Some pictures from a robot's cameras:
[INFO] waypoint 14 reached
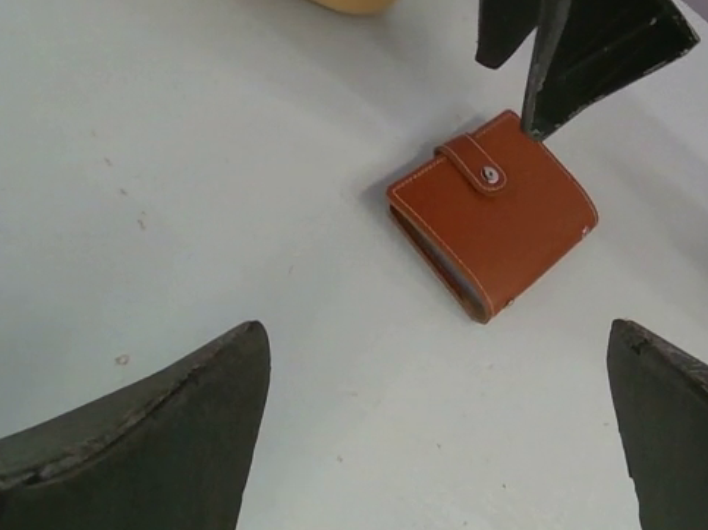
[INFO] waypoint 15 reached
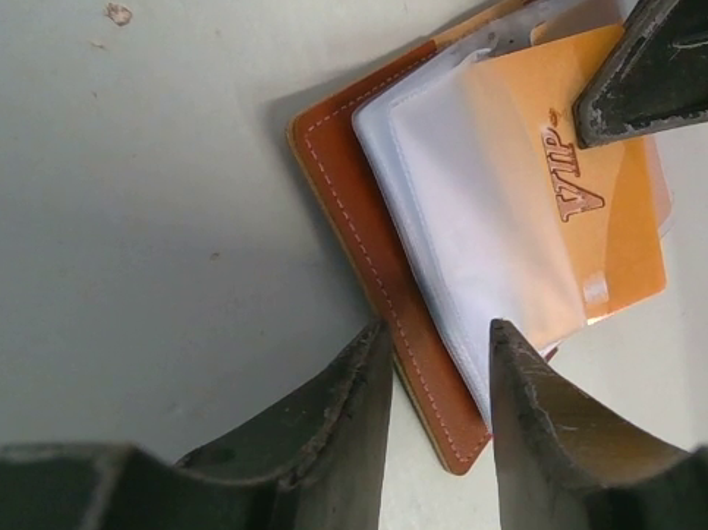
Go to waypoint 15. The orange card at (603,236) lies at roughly 7.4 inches from the camera.
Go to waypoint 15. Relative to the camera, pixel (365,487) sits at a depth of 4.0 inches.
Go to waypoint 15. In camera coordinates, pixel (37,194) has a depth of 4.3 inches.
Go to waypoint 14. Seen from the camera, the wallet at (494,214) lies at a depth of 11.9 inches.
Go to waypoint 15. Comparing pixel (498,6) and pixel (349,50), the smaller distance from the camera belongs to pixel (349,50).
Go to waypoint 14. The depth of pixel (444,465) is 10.1 inches.
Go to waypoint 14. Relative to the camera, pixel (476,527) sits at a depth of 9.8 inches.
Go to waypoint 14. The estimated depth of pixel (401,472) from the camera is 9.8 inches.
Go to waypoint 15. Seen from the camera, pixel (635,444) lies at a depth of 2.9 inches.
